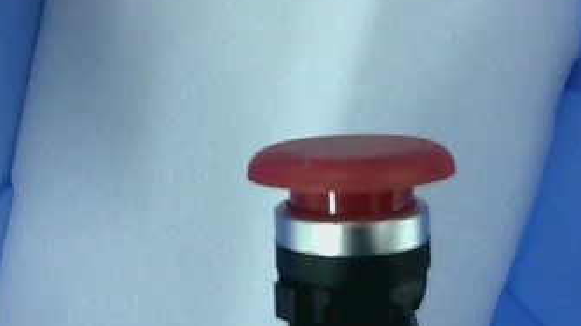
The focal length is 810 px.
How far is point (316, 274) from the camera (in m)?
0.156
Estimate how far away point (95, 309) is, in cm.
27.2
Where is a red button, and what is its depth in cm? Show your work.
Location: (339, 176)
Endpoints: (254, 181), (452, 173)
Apparent span = √((452 - 254)² + (181 - 173)²) = 198 px
Real span ≈ 4.1 cm
Depth = focal length × real span / apparent span = 810 × 4.1 / 198 = 16.8 cm
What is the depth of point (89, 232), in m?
0.268
